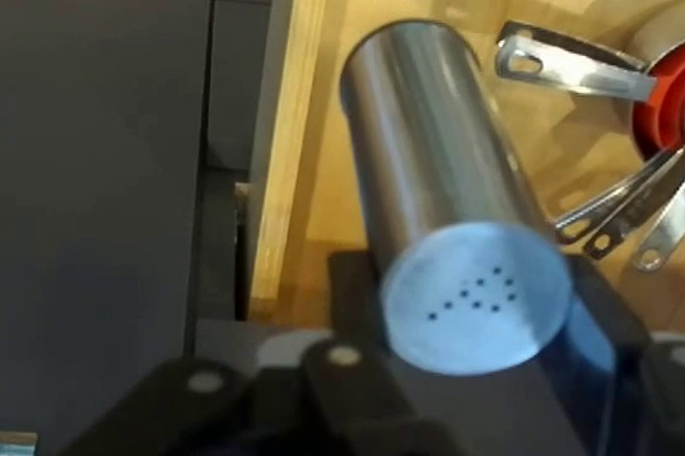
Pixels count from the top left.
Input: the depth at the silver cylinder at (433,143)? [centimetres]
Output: 17.1 centimetres or so.
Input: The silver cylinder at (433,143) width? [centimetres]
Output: Approximately 2.9 centimetres.
